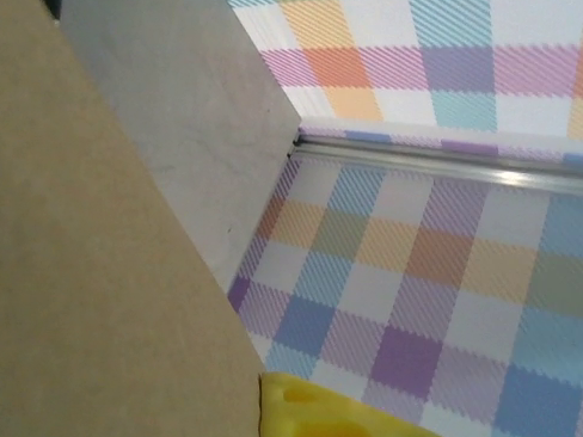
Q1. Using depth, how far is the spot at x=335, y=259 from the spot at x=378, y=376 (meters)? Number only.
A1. 0.211

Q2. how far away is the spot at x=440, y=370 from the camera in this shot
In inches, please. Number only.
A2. 27.5

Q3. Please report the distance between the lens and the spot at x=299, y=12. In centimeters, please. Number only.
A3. 63.5

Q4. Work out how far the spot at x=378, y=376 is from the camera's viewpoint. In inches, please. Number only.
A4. 28.6

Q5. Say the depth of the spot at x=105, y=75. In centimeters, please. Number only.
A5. 50.9

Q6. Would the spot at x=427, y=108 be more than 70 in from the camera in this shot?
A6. nope

